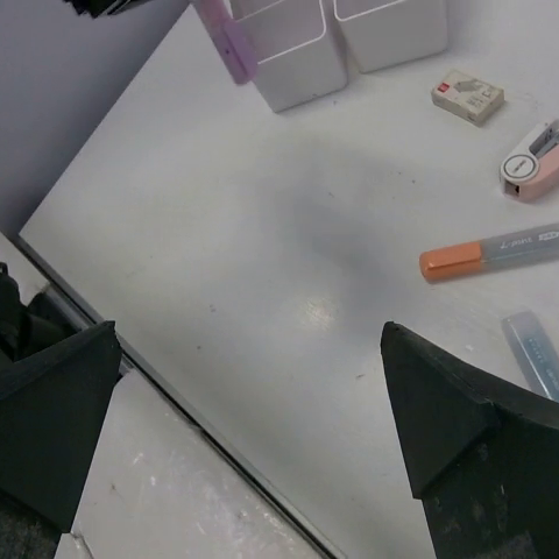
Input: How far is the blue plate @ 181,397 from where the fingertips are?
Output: I can't answer that: there isn't a blue plate in the photo.
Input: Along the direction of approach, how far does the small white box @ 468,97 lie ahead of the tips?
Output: 11.5 inches or so.
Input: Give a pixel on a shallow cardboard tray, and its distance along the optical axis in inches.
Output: I don't see the shallow cardboard tray anywhere in the frame.
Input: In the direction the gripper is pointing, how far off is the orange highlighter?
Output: Close to 5.8 inches.
